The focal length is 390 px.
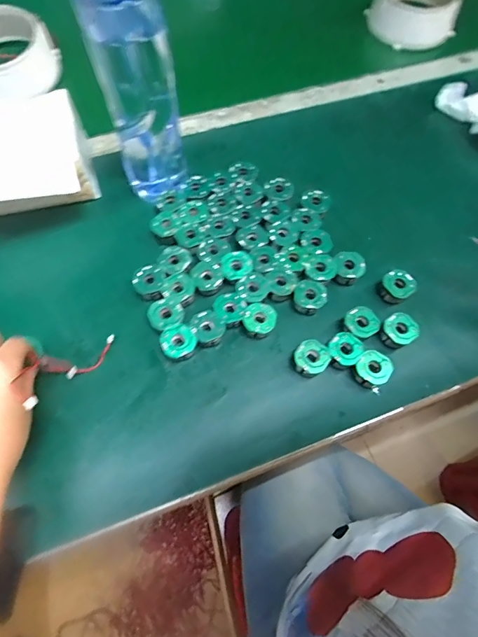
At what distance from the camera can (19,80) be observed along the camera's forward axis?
0.522 m

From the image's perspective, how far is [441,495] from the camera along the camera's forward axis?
1.130 m

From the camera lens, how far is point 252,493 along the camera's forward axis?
1.535 feet

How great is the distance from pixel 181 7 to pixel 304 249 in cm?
94.6

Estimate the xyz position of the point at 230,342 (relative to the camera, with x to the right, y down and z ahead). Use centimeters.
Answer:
(-0.9, 2.4, 38.9)

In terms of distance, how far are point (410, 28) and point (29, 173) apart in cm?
71.9

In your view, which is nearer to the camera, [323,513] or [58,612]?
[323,513]

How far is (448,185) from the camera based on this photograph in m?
0.602

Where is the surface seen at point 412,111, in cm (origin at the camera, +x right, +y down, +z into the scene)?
(26.0, -31.1, 58.6)

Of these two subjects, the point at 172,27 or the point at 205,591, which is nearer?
the point at 205,591

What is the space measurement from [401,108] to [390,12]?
0.935ft

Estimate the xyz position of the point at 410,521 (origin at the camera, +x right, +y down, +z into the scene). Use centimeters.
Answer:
(13.7, 16.2, 31.2)

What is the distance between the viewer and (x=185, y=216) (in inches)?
16.54

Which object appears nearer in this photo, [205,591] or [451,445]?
[205,591]

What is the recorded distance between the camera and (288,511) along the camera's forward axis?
46.3cm

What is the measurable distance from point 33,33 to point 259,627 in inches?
29.95

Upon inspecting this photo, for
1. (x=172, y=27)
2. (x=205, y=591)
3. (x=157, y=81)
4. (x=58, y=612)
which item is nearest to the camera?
(x=157, y=81)

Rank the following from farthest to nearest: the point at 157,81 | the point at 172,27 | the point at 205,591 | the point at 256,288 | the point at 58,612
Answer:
the point at 172,27 → the point at 205,591 → the point at 58,612 → the point at 256,288 → the point at 157,81

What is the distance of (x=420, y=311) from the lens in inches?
16.01

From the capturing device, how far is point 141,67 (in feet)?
1.025

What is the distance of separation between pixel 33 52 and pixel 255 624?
0.742m

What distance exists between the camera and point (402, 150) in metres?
0.645

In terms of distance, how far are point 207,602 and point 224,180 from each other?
981mm
